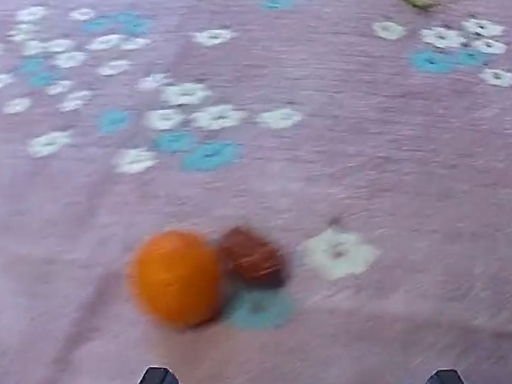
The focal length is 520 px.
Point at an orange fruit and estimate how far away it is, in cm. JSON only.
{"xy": [174, 269], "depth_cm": 17.6}
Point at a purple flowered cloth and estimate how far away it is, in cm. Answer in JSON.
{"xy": [496, 185], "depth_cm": 22.7}
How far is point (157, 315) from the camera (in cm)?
18.2
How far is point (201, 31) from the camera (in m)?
0.336
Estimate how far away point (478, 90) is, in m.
0.271
